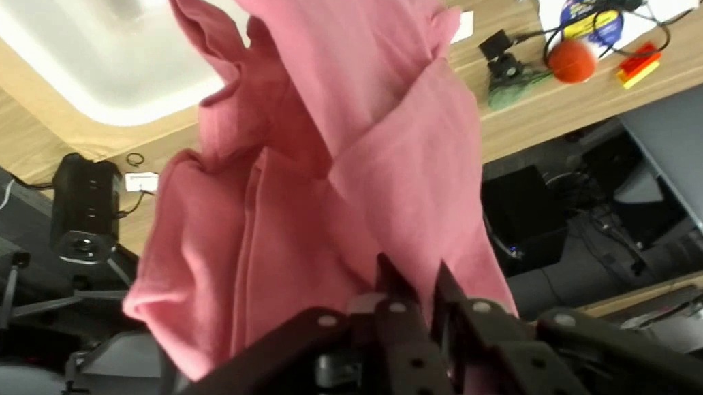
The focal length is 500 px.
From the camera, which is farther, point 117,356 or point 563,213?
point 563,213

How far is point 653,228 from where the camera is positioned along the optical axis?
1948 mm

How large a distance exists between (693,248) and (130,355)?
265.8 centimetres

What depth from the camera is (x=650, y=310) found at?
2287mm

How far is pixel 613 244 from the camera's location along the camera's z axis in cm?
271.0

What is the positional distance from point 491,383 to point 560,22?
36.01 inches

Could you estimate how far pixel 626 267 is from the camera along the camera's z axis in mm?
2671

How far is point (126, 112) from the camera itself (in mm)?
370

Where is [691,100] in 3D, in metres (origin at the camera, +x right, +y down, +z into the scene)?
(0.819, -0.233, 1.273)

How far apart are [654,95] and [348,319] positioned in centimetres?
121.0

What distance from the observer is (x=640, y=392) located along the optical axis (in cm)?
10.6

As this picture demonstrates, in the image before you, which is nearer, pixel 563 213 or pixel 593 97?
pixel 593 97

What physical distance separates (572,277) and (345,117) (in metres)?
2.958

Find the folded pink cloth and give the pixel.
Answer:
(306,209)

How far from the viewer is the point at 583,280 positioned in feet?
9.154

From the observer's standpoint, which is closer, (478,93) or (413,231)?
(413,231)

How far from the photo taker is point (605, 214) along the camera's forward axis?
2.602m

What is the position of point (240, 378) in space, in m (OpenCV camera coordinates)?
(-0.022, 0.036, 0.096)
